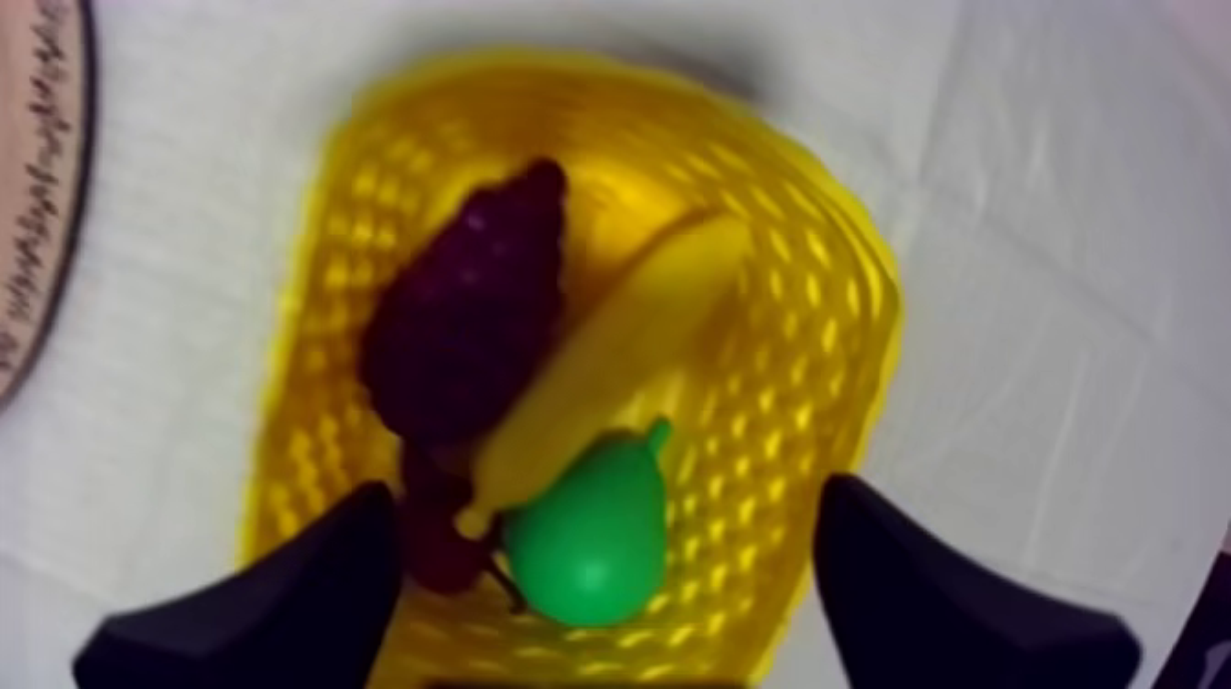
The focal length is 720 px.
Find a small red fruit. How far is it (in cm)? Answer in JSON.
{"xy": [438, 537], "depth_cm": 24.9}
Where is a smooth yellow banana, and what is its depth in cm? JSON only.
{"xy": [614, 350], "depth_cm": 26.3}
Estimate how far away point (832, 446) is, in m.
0.231
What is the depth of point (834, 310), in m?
0.232
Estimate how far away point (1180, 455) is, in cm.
39.5
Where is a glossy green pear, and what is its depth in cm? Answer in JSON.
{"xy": [592, 537], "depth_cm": 25.2}
